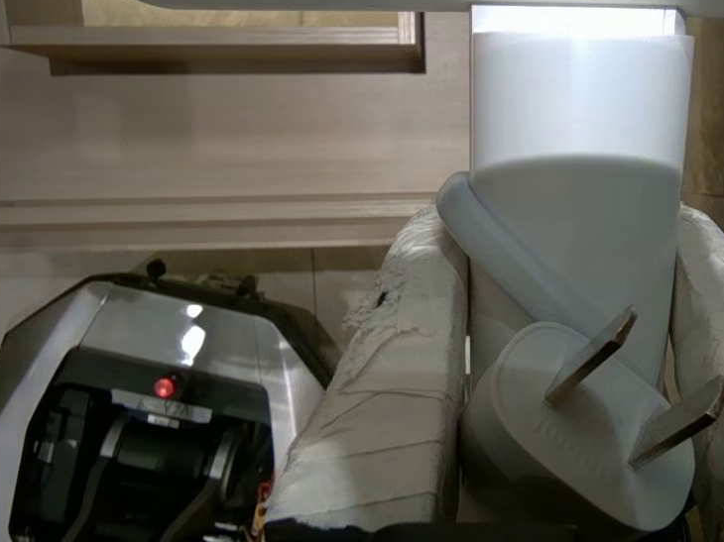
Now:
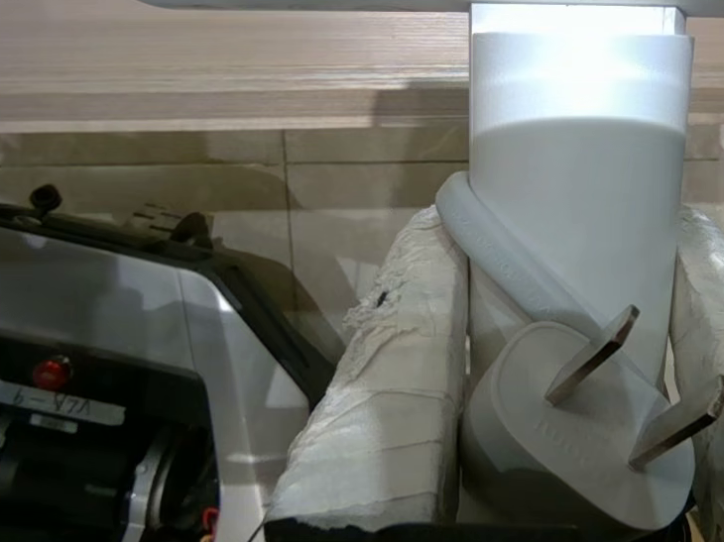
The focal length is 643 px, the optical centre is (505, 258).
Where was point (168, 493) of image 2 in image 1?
[232, 477]
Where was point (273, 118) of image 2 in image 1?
[341, 240]
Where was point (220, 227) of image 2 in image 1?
[263, 284]
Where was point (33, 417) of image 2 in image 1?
[149, 417]
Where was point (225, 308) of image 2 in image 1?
[283, 342]
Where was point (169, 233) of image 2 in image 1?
[234, 290]
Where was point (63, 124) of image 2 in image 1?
[231, 243]
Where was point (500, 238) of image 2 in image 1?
moved
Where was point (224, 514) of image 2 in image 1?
[276, 486]
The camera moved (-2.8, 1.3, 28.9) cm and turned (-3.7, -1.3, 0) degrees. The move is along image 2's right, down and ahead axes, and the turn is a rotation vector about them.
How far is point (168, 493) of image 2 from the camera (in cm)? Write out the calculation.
Match in image 1: (232, 477)
Lens distortion: small
Without the rotation = (232, 477) rotated by (3.7, 1.3, 0) degrees = (254, 430)
Disparity in x = 254 − 168 = 86 px
Pixels from centre = 254 − 505 = -251 px
Depth = (focal length × move right − pixels from centre × move ahead) / disparity = (643 × (-2.8) − (-251) × 28.9) / 86 = (-1800.4 − (-7253.9)) / 86 = 5453.5 / 86 = 63.4 cm
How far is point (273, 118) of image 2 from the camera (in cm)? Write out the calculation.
Match in image 1: (341, 240)
Lens distortion: small
Without the rotation = (341, 240) rotated by (3.7, 1.3, 0) degrees = (356, 199)
Disparity in x = 356 − 273 = 83 px
Pixels from centre = 356 − 505 = -149 px
Depth = (focal length × move right − pixels from centre × move ahead) / disparity = (643 × (-2.8) − (-149) × 28.9) / 83 = (-1800.4 − (-4306.1)) / 83 = 2505.7 / 83 = 30.2 cm
